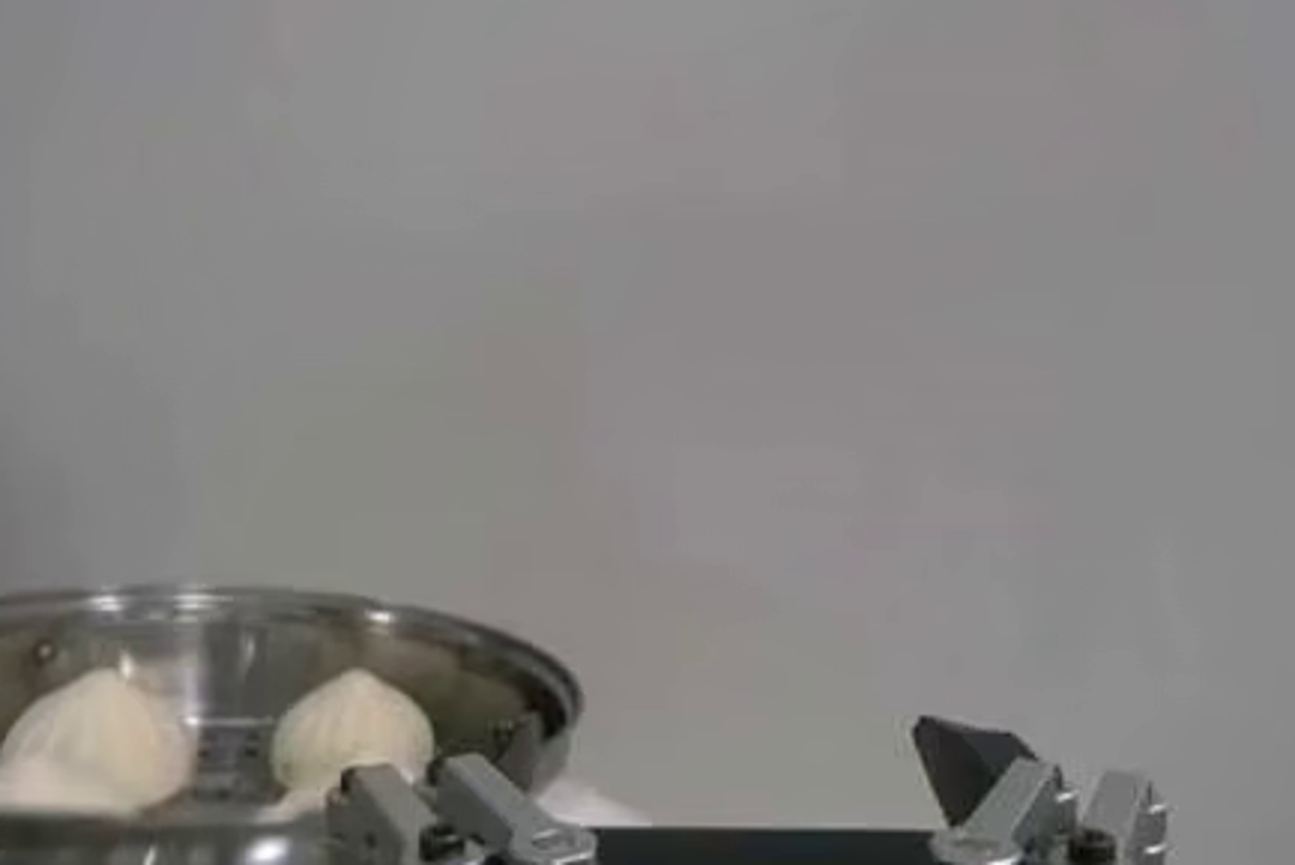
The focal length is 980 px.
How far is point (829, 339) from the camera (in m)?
0.55
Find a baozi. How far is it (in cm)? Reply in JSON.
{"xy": [354, 722], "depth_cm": 45.0}
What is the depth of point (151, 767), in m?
0.42
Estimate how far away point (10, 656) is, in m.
0.46
